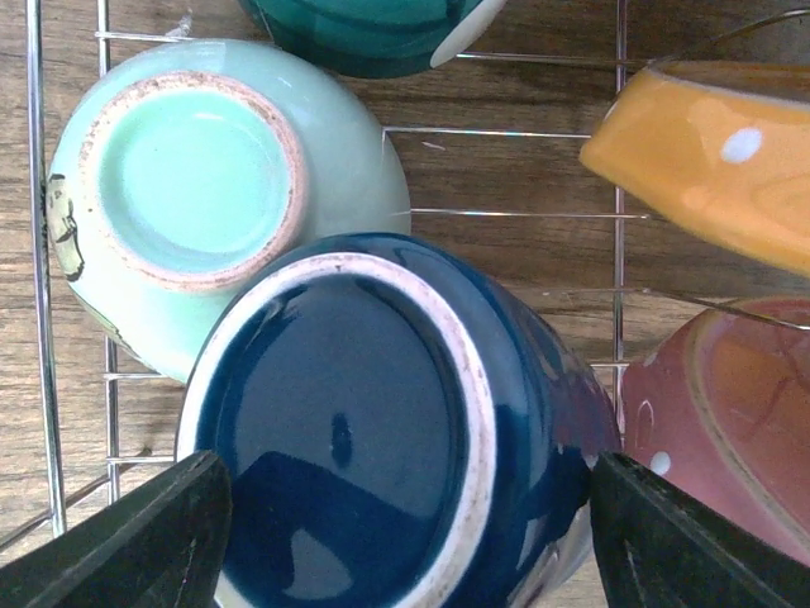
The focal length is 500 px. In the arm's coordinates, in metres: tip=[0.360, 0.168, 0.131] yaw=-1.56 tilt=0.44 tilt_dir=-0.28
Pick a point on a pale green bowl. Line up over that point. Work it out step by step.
Pale green bowl: at (203, 190)
Where the gripper would land: (410, 482)
Error right in the image ≈ -0.045 m
Error up in the image ≈ 0.060 m
Image right, in the arm's axes = (cos(yaw), sin(yaw)) = (cos(-1.56), sin(-1.56)) = (0.011, -1.000)
Image up, in the arm's axes = (-sin(yaw), cos(yaw)) = (1.000, 0.011)
Move = error right · image right + error up · image up = -0.045 · (0.011, -1.000) + 0.060 · (1.000, 0.011) = (0.060, 0.046) m
New position = tip + move = (0.360, 0.168) + (0.060, 0.046) = (0.420, 0.214) m
Distance to move = √(0.060² + 0.046²) = 0.076 m
Lined up before the move (within 0.02 m)? 0.076 ≥ 0.02, so no
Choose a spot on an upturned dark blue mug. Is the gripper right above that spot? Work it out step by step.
Upturned dark blue mug: at (355, 443)
Where the gripper would land: (410, 482)
Error right in the image ≈ -0.011 m
Error up in the image ≈ 0.009 m
Image right, in the arm's axes = (cos(yaw), sin(yaw)) = (cos(-1.56), sin(-1.56)) = (0.011, -1.000)
Image up, in the arm's axes = (-sin(yaw), cos(yaw)) = (1.000, 0.011)
Move = error right · image right + error up · image up = -0.011 · (0.011, -1.000) + 0.009 · (1.000, 0.011) = (0.009, 0.011) m
New position = tip + move = (0.360, 0.168) + (0.009, 0.011) = (0.369, 0.179) m
Distance to move = √(0.009² + 0.011²) = 0.014 m
Lined up (within 0.02 m)? 0.014 < 0.02, so yes
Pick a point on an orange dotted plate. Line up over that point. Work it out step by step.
Orange dotted plate: at (709, 164)
Where the gripper would land: (410, 482)
Error right in the image ≈ 0.057 m
Error up in the image ≈ 0.061 m
Image right, in the arm's axes = (cos(yaw), sin(yaw)) = (cos(-1.56), sin(-1.56)) = (0.011, -1.000)
Image up, in the arm's axes = (-sin(yaw), cos(yaw)) = (1.000, 0.011)
Move = error right · image right + error up · image up = 0.057 · (0.011, -1.000) + 0.061 · (1.000, 0.011) = (0.062, -0.056) m
New position = tip + move = (0.360, 0.168) + (0.062, -0.056) = (0.422, 0.112) m
Distance to move = √(0.062² + (-0.056)²) = 0.084 m
Lined up before the move (within 0.02 m)? 0.084 ≥ 0.02, so no
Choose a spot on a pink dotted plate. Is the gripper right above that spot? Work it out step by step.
Pink dotted plate: at (722, 419)
Where the gripper would land: (410, 482)
Error right in the image ≈ 0.087 m
Error up in the image ≈ 0.004 m
Image right, in the arm's axes = (cos(yaw), sin(yaw)) = (cos(-1.56), sin(-1.56)) = (0.011, -1.000)
Image up, in the arm's axes = (-sin(yaw), cos(yaw)) = (1.000, 0.011)
Move = error right · image right + error up · image up = 0.087 · (0.011, -1.000) + 0.004 · (1.000, 0.011) = (0.005, -0.087) m
New position = tip + move = (0.360, 0.168) + (0.005, -0.087) = (0.365, 0.081) m
Distance to move = √(0.005² + (-0.087)²) = 0.087 m
Lined up (within 0.02 m)? 0.087 ≥ 0.02, so no
